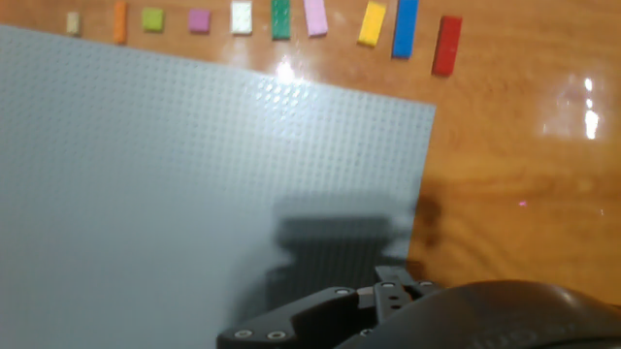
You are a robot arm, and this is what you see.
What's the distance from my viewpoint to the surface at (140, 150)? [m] The depth is 0.374 m.
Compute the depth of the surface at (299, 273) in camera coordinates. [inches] The surface at (299, 273) sits about 15.3 in away.
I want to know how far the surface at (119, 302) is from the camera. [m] Close to 0.378 m.
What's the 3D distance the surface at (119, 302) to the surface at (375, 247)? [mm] 226 mm
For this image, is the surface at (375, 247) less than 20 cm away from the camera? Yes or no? no
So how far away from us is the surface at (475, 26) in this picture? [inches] Approximately 15.4 in.
